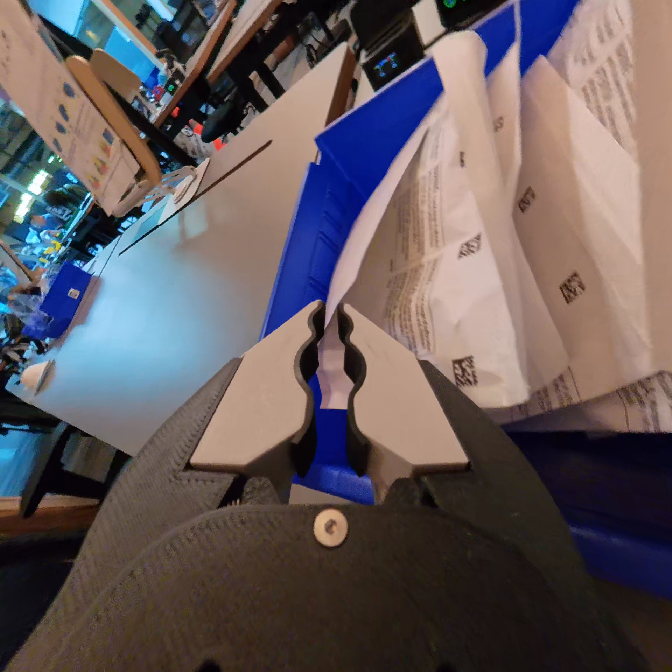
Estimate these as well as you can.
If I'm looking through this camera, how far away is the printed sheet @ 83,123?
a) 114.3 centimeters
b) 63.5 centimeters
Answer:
b) 63.5 centimeters
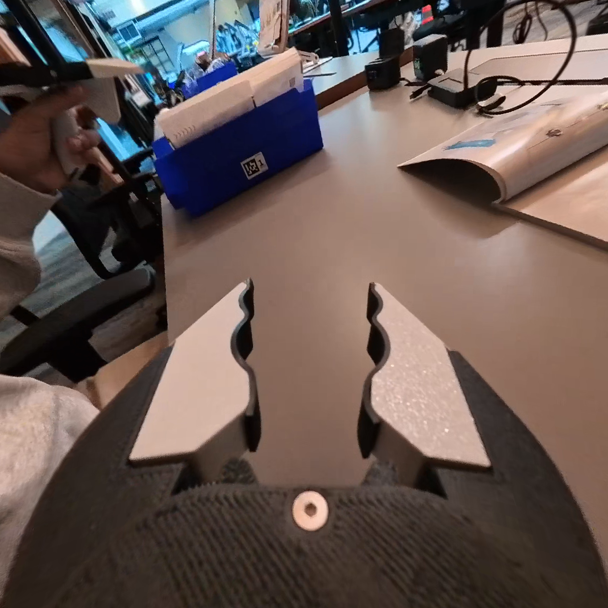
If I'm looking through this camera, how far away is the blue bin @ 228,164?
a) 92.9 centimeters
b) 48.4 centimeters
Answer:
b) 48.4 centimeters
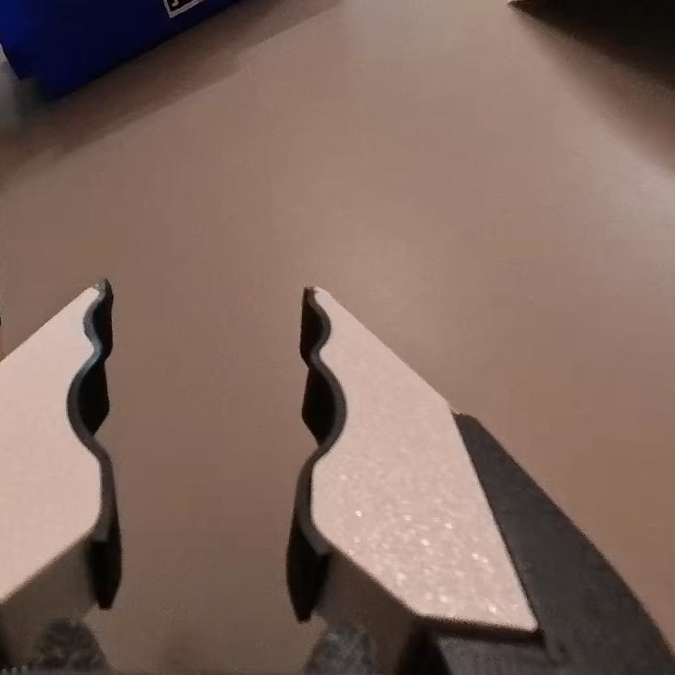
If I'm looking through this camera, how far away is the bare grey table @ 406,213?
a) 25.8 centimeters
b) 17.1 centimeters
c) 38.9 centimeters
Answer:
a) 25.8 centimeters
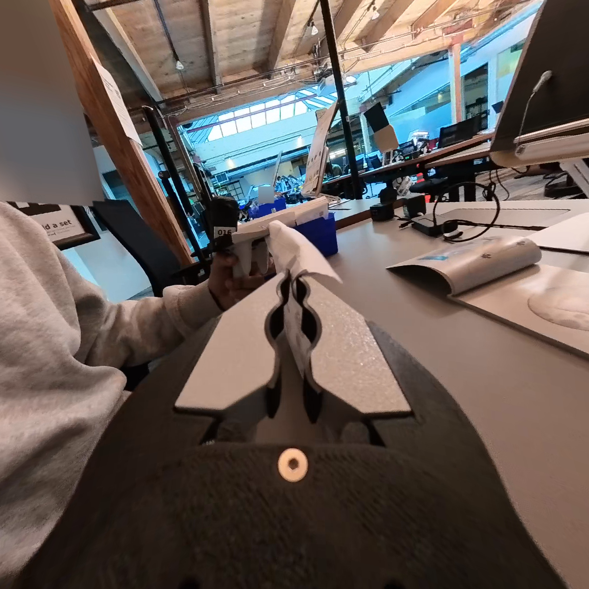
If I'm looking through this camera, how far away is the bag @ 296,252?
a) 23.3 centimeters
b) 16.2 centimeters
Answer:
b) 16.2 centimeters
